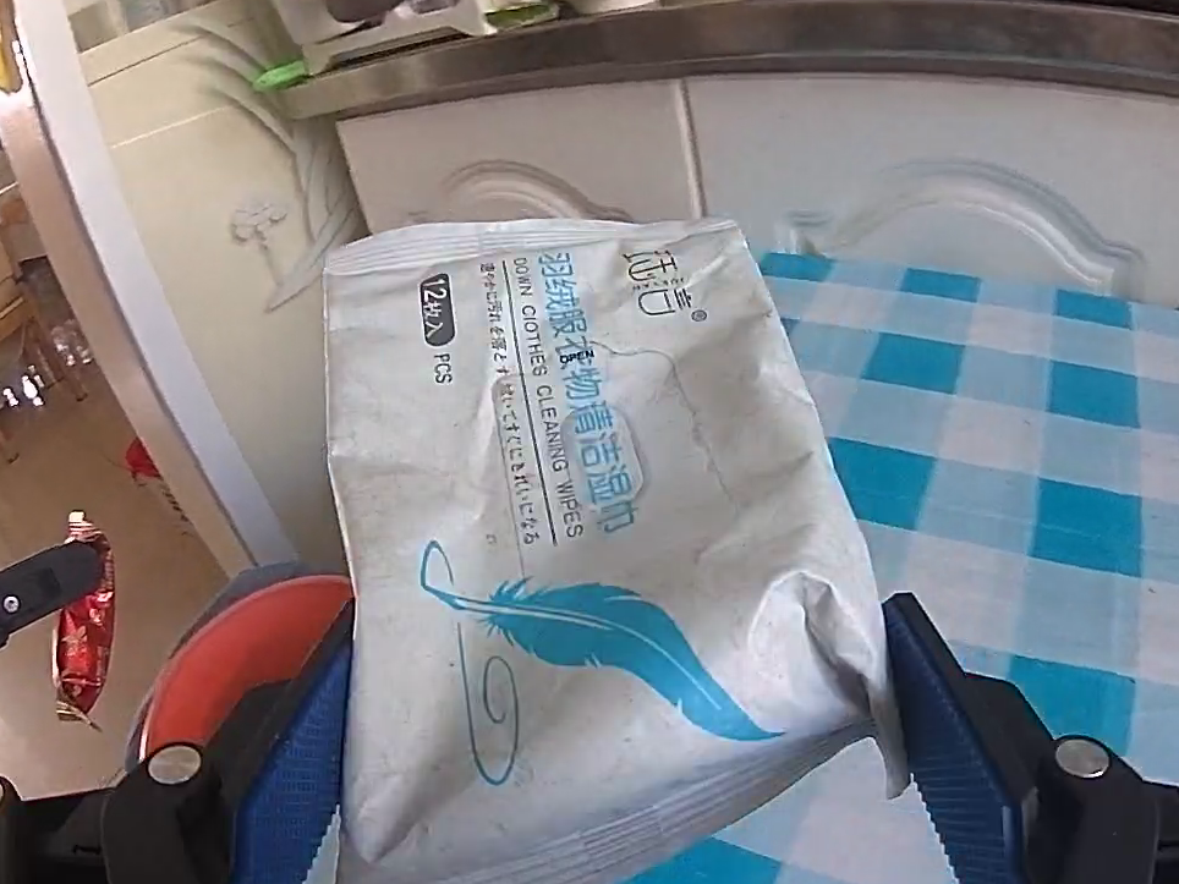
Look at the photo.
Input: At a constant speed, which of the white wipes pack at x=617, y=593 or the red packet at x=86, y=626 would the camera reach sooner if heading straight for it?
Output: the white wipes pack
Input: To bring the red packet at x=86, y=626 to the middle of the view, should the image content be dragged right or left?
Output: right
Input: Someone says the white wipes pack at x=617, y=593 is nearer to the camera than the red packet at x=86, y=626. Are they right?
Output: yes
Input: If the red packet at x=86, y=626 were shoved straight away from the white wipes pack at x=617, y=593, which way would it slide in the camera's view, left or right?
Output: left
